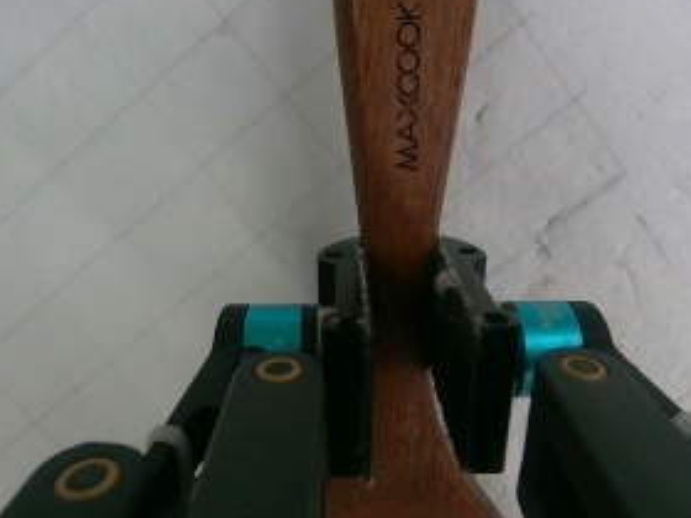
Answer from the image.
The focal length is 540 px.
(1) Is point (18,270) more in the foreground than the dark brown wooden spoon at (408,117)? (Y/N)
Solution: N
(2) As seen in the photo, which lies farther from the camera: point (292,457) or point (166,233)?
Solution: point (166,233)
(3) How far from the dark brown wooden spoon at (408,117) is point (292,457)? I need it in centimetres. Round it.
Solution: 5 centimeters
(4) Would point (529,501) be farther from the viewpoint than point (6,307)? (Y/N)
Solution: N
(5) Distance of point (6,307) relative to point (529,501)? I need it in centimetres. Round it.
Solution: 12 centimeters
